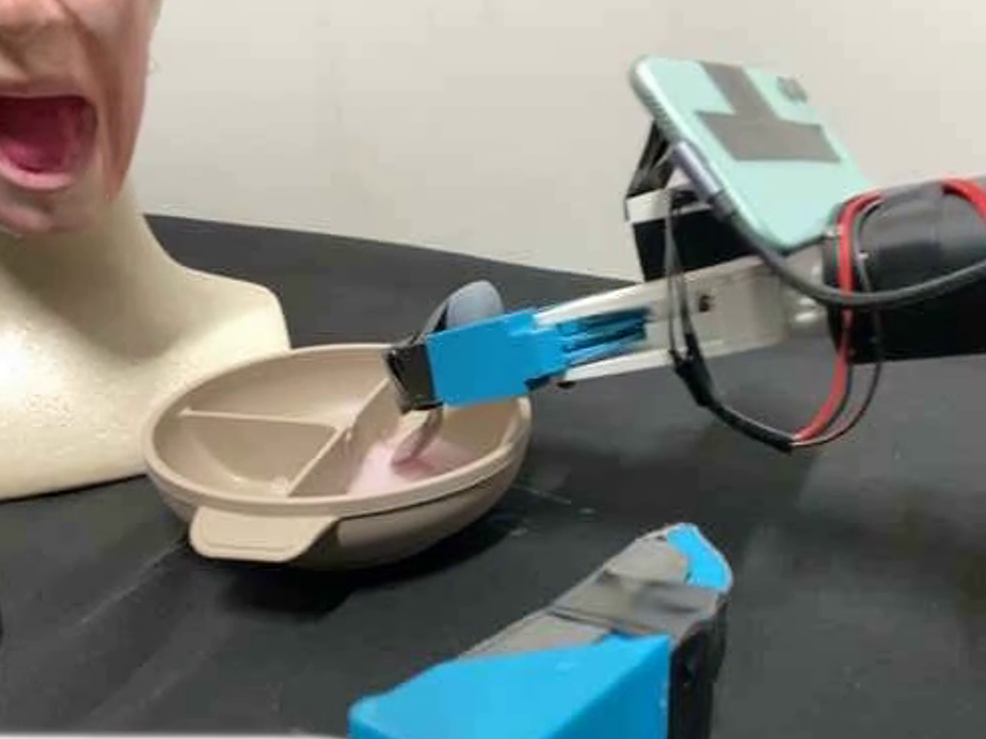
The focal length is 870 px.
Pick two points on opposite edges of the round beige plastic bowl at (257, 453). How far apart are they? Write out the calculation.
Physical size ≈ 16.0 cm
Opposite edges: (145, 455), (524, 455)
Size in the image = 524 − 145 = 379 px
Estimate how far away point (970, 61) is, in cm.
56.5
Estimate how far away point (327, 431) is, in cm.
41.5
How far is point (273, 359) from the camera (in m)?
0.458
